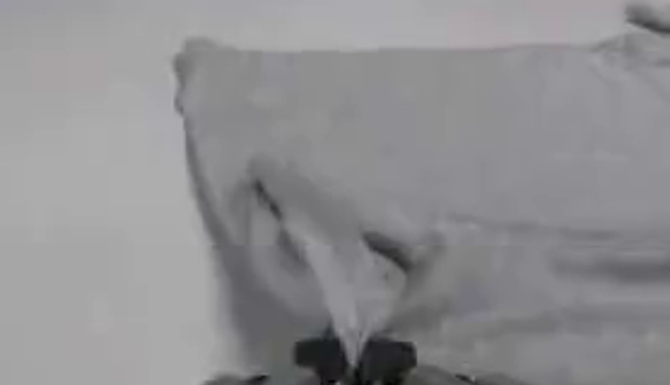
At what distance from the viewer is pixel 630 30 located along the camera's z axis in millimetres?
569

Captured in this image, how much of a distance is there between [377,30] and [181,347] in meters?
0.335

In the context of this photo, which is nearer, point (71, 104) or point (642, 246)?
point (642, 246)

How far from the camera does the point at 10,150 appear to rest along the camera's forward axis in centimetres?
37.7

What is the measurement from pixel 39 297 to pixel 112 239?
42 millimetres

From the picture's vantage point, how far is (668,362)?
24.2cm

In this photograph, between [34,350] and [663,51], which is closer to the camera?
[34,350]

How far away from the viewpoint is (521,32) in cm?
55.8

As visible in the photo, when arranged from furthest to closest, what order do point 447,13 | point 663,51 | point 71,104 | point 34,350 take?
point 447,13
point 663,51
point 71,104
point 34,350

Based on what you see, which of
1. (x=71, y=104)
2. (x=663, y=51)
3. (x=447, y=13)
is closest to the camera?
(x=71, y=104)

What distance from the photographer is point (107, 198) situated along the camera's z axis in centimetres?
34.6

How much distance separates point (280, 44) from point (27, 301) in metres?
0.278

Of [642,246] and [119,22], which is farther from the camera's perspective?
[119,22]

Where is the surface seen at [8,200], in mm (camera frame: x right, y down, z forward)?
(-142, 4, 339)

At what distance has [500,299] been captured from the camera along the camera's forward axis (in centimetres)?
26.0

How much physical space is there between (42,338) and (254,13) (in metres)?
0.352

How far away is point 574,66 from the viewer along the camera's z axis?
46.7cm

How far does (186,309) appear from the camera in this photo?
0.285 meters

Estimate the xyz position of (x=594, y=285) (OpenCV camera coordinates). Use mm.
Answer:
(87, 31, 275)

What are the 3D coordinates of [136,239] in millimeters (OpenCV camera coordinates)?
(-81, 19, 320)

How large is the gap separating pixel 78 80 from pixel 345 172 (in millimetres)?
198

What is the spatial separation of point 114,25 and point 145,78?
97mm

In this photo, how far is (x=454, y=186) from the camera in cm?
33.5
